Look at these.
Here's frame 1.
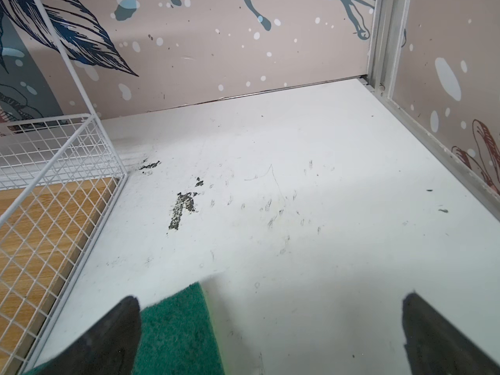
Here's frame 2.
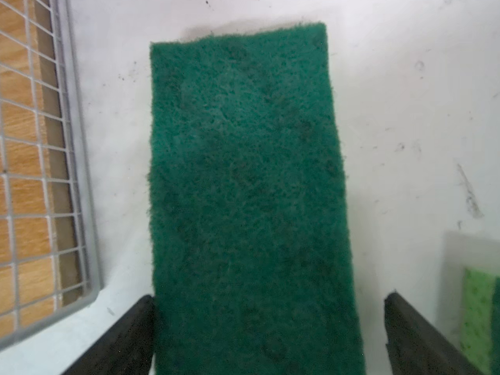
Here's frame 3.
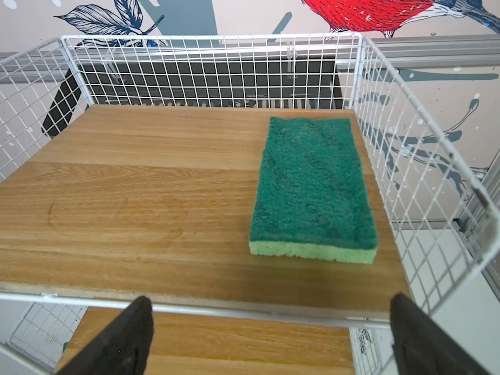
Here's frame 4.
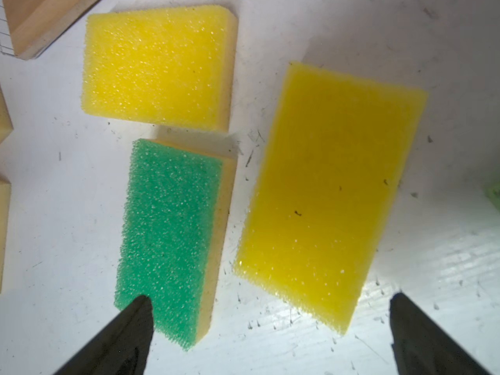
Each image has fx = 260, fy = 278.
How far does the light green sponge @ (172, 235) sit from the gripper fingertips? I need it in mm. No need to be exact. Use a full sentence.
The distance separating the light green sponge @ (172, 235) from the fingertips is 96 mm.
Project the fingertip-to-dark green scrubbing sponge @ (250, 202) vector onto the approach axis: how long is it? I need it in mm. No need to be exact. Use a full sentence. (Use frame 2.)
Measured along the approach axis, the fingertips are short of the dark green scrubbing sponge @ (250, 202) by 13 mm.
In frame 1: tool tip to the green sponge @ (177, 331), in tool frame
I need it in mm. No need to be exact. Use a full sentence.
The TCP reaches the green sponge @ (177, 331) after a tool-frame translation of 64 mm left, 95 mm down and 50 mm forward.
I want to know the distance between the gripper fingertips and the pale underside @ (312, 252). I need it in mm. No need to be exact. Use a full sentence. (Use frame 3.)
Measured from the fingertips, the pale underside @ (312, 252) is 58 mm away.
